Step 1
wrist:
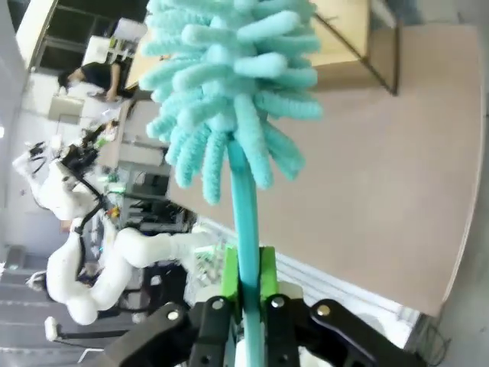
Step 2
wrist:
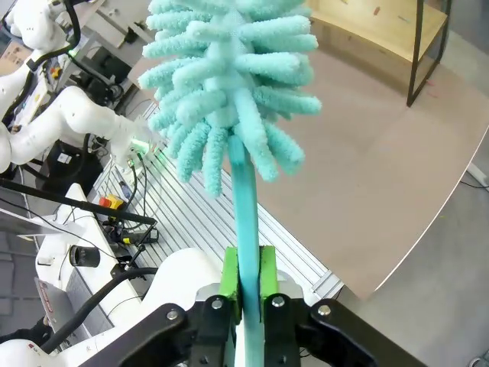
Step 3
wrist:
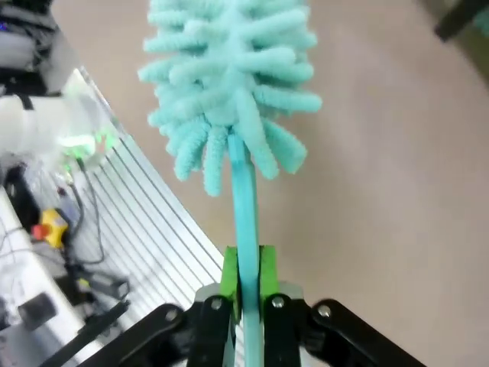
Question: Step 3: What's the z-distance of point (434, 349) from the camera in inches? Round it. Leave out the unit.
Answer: 12

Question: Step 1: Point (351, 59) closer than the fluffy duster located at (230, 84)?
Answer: Nope

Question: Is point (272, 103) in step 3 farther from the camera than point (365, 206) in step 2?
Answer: Nope

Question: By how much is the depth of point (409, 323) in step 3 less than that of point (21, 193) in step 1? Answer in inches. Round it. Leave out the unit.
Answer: 178

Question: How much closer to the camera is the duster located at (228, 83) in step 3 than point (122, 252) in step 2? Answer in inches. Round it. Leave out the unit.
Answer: 34

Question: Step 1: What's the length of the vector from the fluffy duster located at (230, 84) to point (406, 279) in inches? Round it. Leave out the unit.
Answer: 21

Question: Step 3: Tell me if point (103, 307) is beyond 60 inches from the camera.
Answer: Nope

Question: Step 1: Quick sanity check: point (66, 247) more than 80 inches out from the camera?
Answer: Nope

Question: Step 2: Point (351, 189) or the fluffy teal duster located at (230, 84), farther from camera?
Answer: point (351, 189)

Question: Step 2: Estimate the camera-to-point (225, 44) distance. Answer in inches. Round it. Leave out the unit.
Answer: 4

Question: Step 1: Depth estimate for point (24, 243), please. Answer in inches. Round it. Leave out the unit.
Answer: 197

